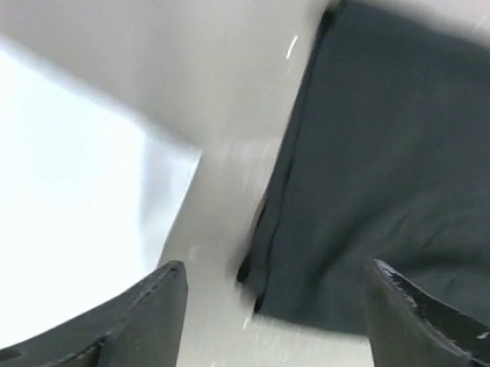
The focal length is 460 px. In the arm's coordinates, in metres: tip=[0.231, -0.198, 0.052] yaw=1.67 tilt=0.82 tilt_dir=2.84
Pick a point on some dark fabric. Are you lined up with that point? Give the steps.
Dark fabric: pixel (429, 160)
Spot straight below the gripper: (234, 247)
Error right in the picture ≈ 0.098 m
Error up in the picture ≈ 0.034 m
Picture right, in the arm's axes = (cos(yaw), sin(yaw)) = (cos(1.67), sin(1.67)) = (-0.099, 0.995)
Picture up, in the arm's axes = (-sin(yaw), cos(yaw)) = (-0.995, -0.099)
Move = error right × picture right + error up × picture up = 0.098 × (-0.099, 0.995) + 0.034 × (-0.995, -0.099) = (-0.044, 0.094) m
Goal = tip + move = (0.231, -0.198) + (-0.044, 0.094) = (0.187, -0.104) m
Distance to move = √((-0.044)² + 0.094²) = 0.104 m
Lined up (within 0.02 m)? 0.104 ≥ 0.02, so no
